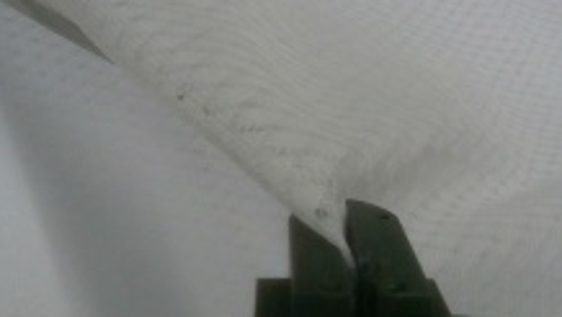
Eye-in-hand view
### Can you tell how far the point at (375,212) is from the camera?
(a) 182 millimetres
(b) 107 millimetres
b

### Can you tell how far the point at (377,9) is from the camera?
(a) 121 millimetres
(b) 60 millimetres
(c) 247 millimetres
c

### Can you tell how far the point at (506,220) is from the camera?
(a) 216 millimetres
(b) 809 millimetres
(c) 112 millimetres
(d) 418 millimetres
a

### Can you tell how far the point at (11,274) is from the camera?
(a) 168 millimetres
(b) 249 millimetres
a

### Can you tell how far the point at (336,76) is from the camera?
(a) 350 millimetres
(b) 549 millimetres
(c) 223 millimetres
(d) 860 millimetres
c

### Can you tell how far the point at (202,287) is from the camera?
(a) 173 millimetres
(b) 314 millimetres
a

